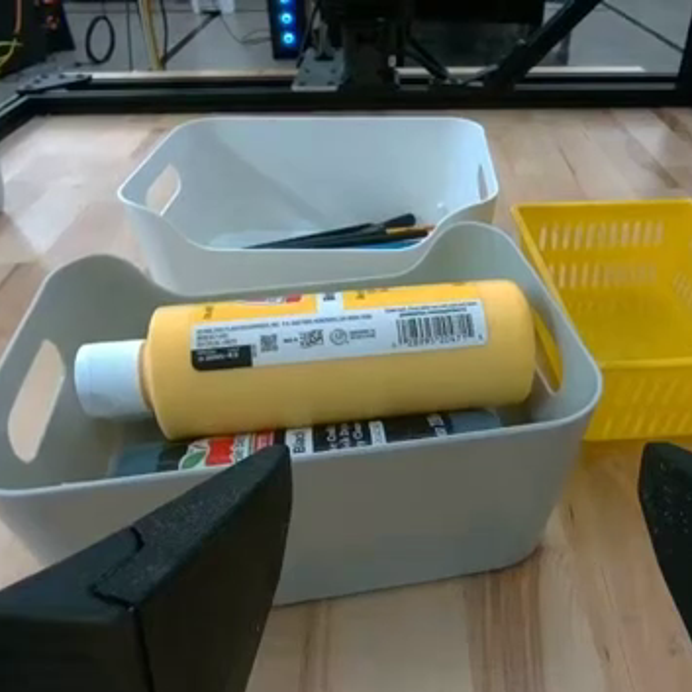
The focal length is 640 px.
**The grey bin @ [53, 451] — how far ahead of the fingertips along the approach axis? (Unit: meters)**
0.103 m ahead.

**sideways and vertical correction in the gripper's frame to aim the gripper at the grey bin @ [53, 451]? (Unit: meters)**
You'd move 0.138 m left and 0.052 m down.

